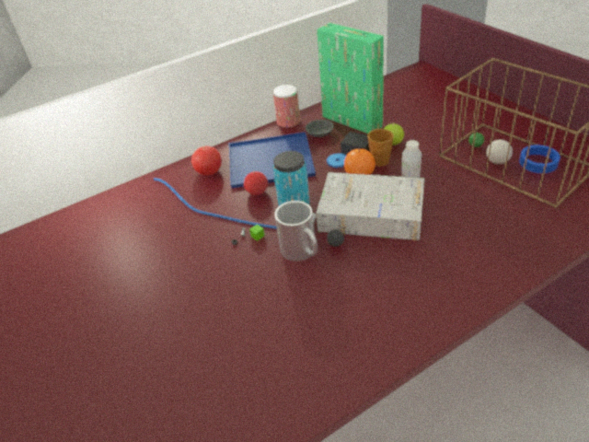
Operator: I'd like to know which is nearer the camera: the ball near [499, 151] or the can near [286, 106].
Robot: The ball.
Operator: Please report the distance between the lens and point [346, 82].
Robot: 152 cm.
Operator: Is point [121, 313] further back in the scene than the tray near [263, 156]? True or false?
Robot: False.
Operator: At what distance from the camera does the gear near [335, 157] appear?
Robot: 149 cm.
